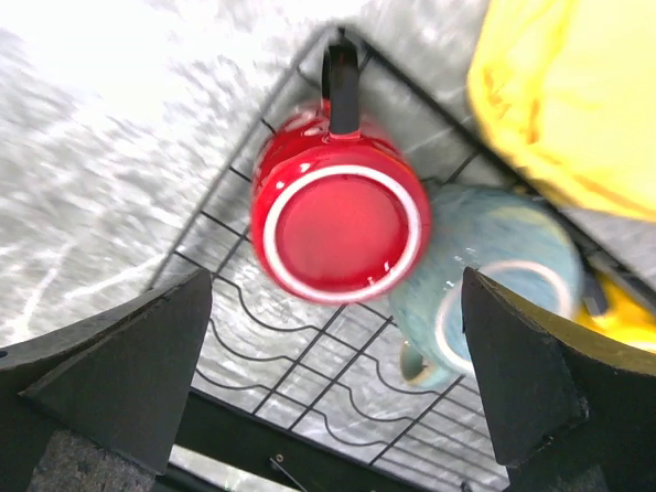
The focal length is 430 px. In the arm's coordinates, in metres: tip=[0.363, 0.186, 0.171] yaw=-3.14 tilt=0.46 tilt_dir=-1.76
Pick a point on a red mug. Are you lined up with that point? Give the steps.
Red mug: at (339, 218)
Going straight down, the gripper lands at: (328, 224)
Gap right in the image ≈ 0.004 m
Gap up in the image ≈ 0.002 m
Image right, in the arm's axes = (cos(yaw), sin(yaw)) = (cos(-3.14), sin(-3.14)) = (-1.000, -0.002)
Image up, in the arm's axes = (-sin(yaw), cos(yaw)) = (0.002, -1.000)
Move = gap right × image right + gap up × image up = 0.004 × (-1.000, -0.002) + 0.002 × (0.002, -1.000) = (-0.004, -0.002) m
Goal = tip + move = (0.363, 0.186) + (-0.004, -0.002) = (0.359, 0.184) m
Distance to move = √((-0.004)² + (-0.002)²) = 0.004 m
Lined up (within 0.02 m)? 0.004 < 0.02, so yes
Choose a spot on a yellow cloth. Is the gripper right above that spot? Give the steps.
Yellow cloth: at (594, 73)
Going straight down, the gripper lands at: (328, 224)
Gap right in the image ≈ 0.158 m
Gap up in the image ≈ 0.056 m
Image right, in the arm's axes = (cos(yaw), sin(yaw)) = (cos(-3.14), sin(-3.14)) = (-1.000, -0.002)
Image up, in the arm's axes = (-sin(yaw), cos(yaw)) = (0.002, -1.000)
Move = gap right × image right + gap up × image up = 0.158 × (-1.000, -0.002) + 0.056 × (0.002, -1.000) = (-0.158, -0.056) m
Goal = tip + move = (0.363, 0.186) + (-0.158, -0.056) = (0.205, 0.130) m
Distance to move = √((-0.158)² + (-0.056)²) = 0.168 m
Lined up (within 0.02 m)? 0.168 ≥ 0.02, so no
